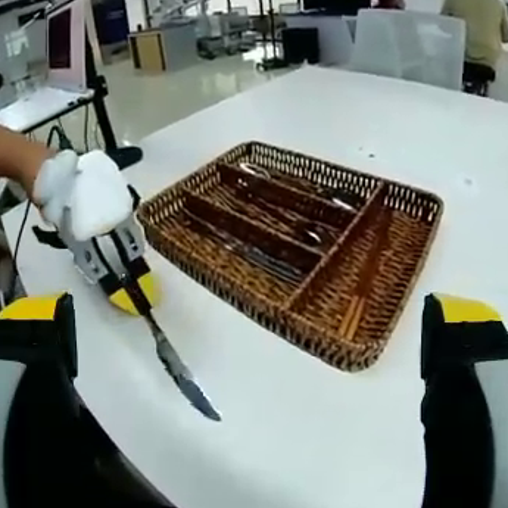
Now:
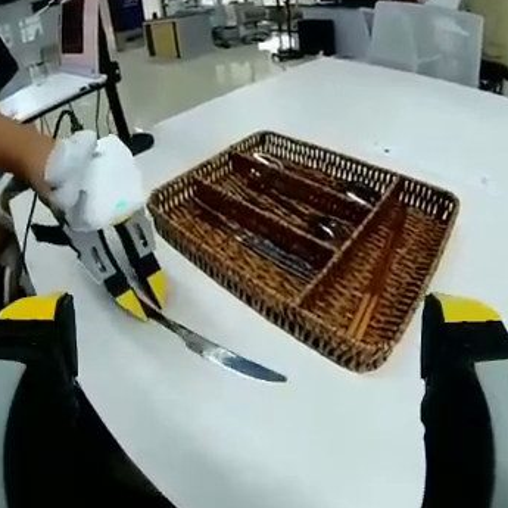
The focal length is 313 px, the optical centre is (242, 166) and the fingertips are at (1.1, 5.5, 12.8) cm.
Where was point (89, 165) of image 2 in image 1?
[76, 181]
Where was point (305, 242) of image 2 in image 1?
[293, 248]
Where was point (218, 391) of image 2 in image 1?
[212, 393]
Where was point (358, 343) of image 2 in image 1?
[348, 343]
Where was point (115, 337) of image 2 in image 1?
[111, 341]
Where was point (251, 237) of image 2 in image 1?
[240, 246]
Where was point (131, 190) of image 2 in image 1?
[124, 203]
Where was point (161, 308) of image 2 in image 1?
[154, 315]
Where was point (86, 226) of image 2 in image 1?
[74, 238]
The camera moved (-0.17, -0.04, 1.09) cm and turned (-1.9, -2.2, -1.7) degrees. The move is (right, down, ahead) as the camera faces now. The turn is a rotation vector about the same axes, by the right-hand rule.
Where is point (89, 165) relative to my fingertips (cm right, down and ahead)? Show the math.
Match in image 1: (76, 181)
Lens distortion: too large to triangulate
Depth by eye ≈ 21.0 cm
Right of the camera ≈ -11.3 cm
Down from the camera ≈ -0.1 cm
Offset = (right, down, depth) − fingertips = (-11.3, -0.1, 21.0) − (1.1, 5.5, 12.8) = (-12.4, -5.6, 8.2) cm
Between the fingers? no
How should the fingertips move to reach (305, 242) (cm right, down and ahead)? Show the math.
Match in image 1: (293, 248)
Lens distortion: small
Corrected for the turn = (293, 248) rotated by (1.9, 2.2, 1.7) degrees = (303, 239)
Parallax in y = 239 − 242 = -3 px, too small to triangulate
Depth by eye ≈ 33.5 cm
Right of the camera ≈ 6.9 cm
Down from the camera ≈ 8.4 cm
Offset = (right, down, depth) − fingertips = (6.9, 8.4, 33.5) − (1.1, 5.5, 12.8) = (5.8, 2.9, 20.7) cm
Between the fingers? no
